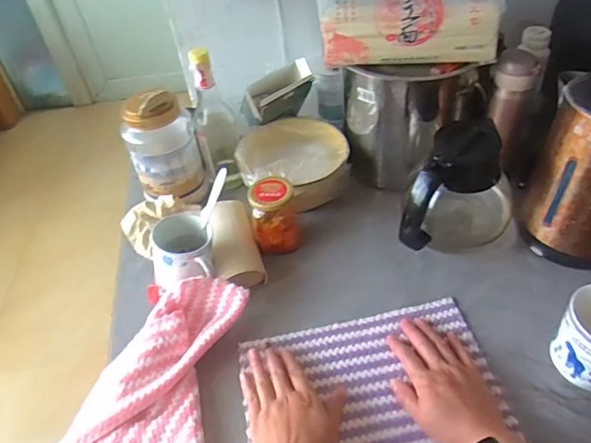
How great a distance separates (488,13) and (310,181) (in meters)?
0.323

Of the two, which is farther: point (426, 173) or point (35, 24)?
point (35, 24)

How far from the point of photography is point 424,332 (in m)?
0.595

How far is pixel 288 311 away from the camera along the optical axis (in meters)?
0.651

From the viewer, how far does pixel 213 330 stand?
1.966 ft

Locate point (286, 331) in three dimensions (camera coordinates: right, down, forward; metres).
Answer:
(-0.011, 0.142, 0.627)

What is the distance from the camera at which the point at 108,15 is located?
192.7cm

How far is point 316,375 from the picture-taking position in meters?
0.583

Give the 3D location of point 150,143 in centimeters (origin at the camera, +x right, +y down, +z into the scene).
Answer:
(-22.5, -12.2, 74.9)

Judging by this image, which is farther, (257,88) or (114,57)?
(114,57)

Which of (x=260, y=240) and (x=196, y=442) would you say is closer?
(x=196, y=442)

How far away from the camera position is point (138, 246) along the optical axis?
764 millimetres

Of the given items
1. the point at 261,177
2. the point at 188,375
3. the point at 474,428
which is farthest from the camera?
the point at 261,177

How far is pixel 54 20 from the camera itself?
6.182ft

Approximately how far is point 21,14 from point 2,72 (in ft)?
0.836

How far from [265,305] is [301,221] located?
0.471 feet

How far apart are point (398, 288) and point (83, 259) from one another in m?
1.217

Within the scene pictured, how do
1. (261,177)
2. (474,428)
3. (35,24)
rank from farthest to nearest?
(35,24) > (261,177) > (474,428)

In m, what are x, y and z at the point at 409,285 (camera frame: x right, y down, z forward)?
(0.157, 0.088, 0.655)

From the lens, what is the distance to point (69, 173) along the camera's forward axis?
188.2 centimetres

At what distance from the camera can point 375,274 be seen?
68.0cm

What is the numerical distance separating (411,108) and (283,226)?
0.861 feet

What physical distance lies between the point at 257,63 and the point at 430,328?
22.68 inches
